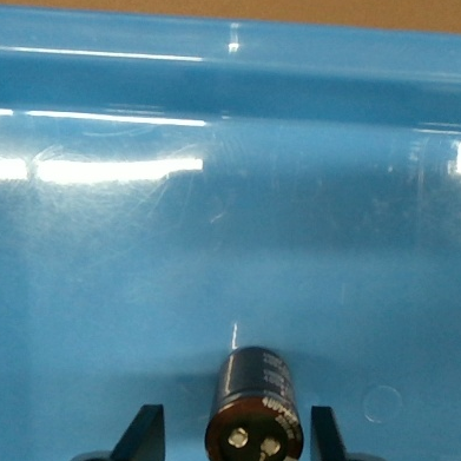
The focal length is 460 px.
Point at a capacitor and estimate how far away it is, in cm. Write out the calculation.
Pixel: (254, 433)
Edge pixels: (211, 415), (297, 415)
Span in the image = 297 - 211 = 86 px
Physical span: about 2.6 cm
Depth = focal length * physical span / span in the image = 460 * 2.6 / 86 = 13.9 cm
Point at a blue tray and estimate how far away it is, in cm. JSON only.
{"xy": [125, 197], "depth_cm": 17.0}
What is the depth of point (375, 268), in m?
0.177
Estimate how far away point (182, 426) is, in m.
0.188
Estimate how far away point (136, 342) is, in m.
0.181
